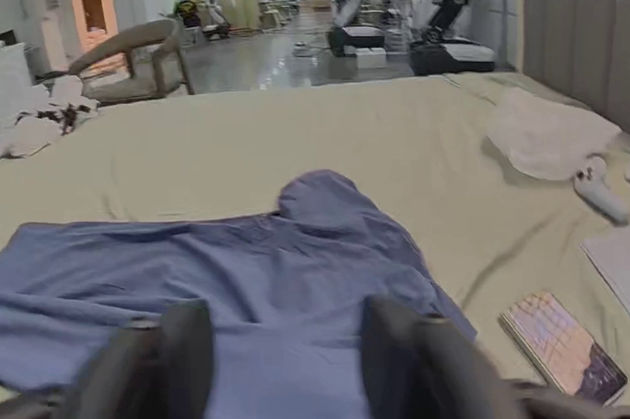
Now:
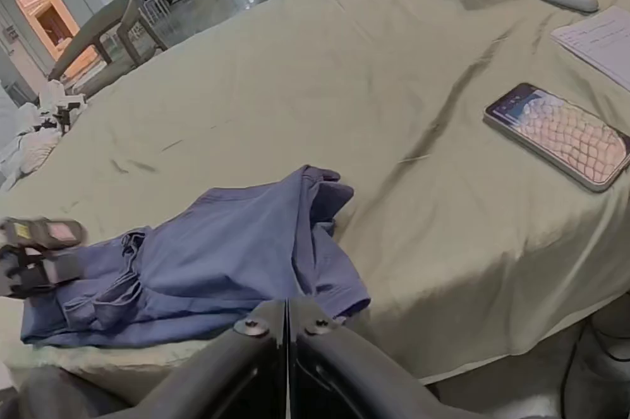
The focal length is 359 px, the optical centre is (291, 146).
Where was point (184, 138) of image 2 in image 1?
[187, 213]
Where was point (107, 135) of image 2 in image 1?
[106, 164]
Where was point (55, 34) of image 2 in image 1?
[92, 20]
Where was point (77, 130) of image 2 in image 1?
[77, 136]
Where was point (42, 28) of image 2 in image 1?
[82, 9]
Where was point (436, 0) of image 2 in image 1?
[478, 160]
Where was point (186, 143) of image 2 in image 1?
[188, 220]
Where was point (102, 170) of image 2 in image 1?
[90, 203]
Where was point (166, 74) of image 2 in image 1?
[185, 124]
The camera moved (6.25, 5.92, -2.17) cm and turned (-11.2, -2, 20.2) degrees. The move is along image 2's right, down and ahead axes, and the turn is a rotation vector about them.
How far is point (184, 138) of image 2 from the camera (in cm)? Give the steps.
Match in image 1: (187, 213)
Lens distortion: small
With the camera's turn undone = (187, 213) rotated by (11.2, 2, -20.2) degrees = (219, 172)
Shift in x = 219 − 184 = 35 px
Pixels from centre = 219 − 291 = -72 px
Depth = (focal length × move right − pixels from centre × move ahead) / shift = (359 × 6.25 − (-72) × (-2.17)) / 35 = (2243.75 − 156.24) / 35 = 2087.51 / 35 = 59.6 cm
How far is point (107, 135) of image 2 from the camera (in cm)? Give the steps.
Match in image 1: (106, 164)
Lens distortion: too large to triangulate
Depth by eye ≈ 80.8 cm
